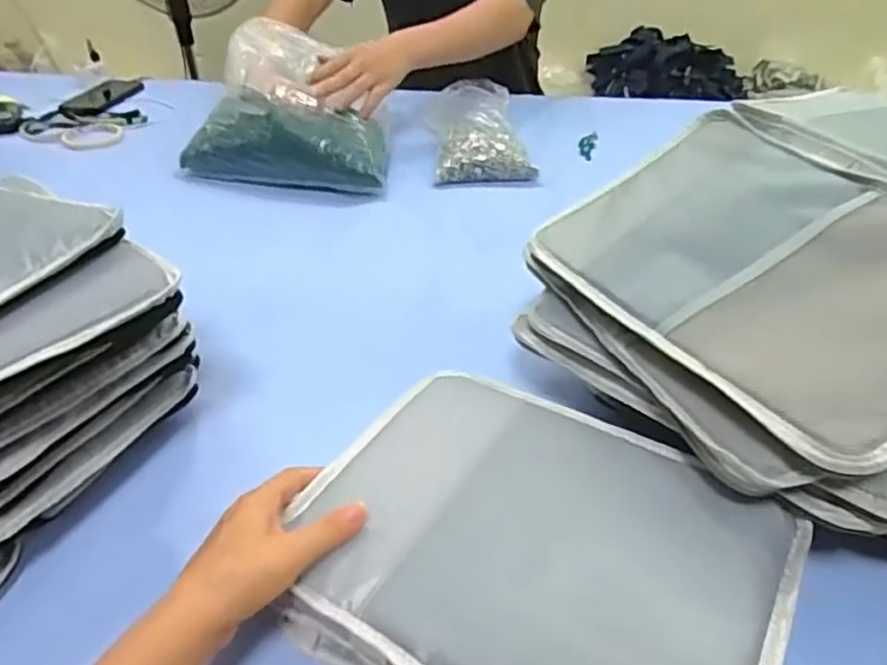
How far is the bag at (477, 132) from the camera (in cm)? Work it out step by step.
Edge pixels: (434, 171), (538, 171)
Real span ≈ 16.2 cm
Span in pixels = 538 − 434 = 104 px
Focal length ≈ 660 px
Depth = focal length × real span / span in pixels = 660 × 16.2 / 104 = 102.8 cm
